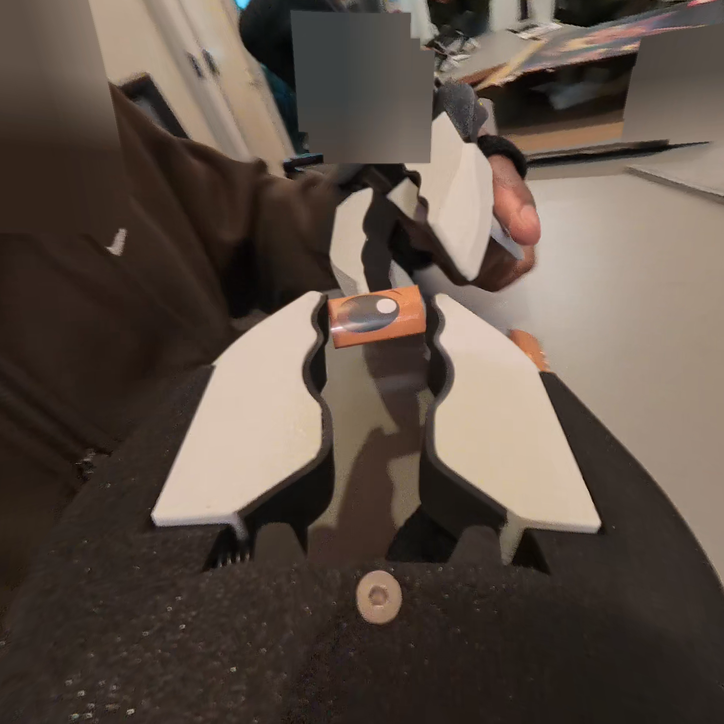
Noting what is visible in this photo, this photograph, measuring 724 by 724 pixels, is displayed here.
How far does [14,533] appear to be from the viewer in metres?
0.174

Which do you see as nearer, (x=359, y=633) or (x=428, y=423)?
(x=359, y=633)

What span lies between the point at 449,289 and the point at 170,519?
0.286 metres

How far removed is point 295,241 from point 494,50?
2.014 metres

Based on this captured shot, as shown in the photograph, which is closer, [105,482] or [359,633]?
[359,633]

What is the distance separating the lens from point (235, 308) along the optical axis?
1.239ft

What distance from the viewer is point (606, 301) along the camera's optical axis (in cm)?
25.2

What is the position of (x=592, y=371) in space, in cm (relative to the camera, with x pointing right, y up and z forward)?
(13.2, -0.3, 21.9)

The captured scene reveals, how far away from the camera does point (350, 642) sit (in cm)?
5.0

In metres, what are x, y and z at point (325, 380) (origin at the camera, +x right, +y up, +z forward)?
(-0.010, -0.004, 0.110)

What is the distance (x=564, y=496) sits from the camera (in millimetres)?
68

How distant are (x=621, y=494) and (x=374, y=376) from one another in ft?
0.692

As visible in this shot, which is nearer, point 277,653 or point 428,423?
point 277,653

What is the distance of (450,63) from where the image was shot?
69.54 inches

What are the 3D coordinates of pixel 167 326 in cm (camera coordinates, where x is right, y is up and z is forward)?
(-12.8, 2.6, 26.6)

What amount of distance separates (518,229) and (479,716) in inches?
6.37

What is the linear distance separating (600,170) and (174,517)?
47.2 centimetres

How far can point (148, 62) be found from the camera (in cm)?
231.8

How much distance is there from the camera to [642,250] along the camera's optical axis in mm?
273

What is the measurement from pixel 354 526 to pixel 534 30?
248.3 centimetres

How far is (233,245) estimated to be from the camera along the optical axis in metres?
0.340
